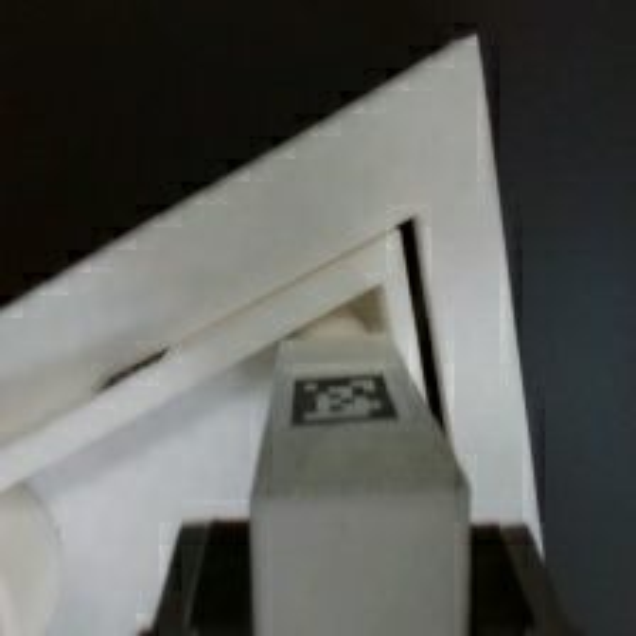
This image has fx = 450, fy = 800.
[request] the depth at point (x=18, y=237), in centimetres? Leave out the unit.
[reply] 15.5
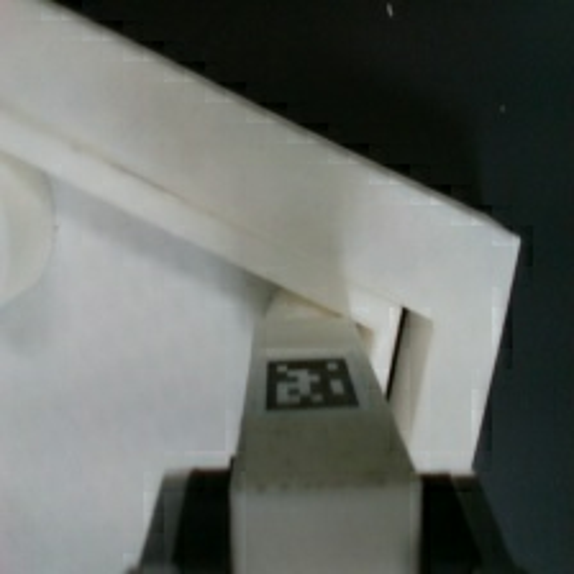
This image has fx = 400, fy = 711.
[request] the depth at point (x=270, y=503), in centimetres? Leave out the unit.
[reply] 6.2
